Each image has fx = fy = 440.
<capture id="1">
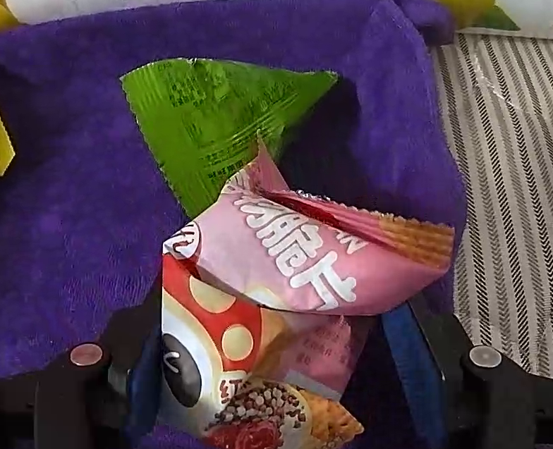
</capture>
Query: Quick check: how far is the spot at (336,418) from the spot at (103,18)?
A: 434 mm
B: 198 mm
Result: B
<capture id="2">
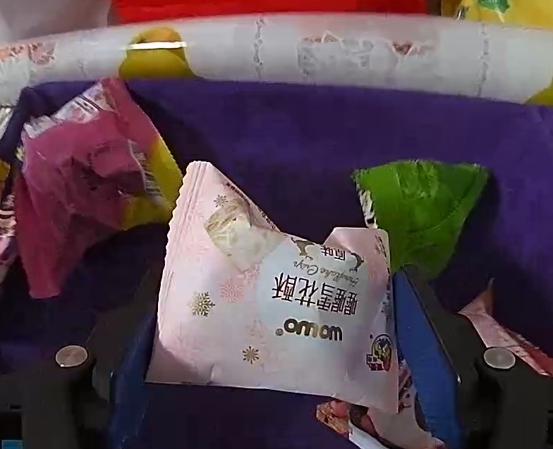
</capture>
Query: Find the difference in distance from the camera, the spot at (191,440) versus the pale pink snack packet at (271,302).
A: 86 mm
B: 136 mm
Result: A
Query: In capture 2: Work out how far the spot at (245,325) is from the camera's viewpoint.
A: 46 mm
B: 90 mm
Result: B
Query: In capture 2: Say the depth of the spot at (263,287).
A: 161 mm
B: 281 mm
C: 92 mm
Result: C
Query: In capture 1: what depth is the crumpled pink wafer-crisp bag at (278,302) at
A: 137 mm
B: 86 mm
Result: B
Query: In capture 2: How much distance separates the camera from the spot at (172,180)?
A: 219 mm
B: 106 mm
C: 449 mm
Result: A
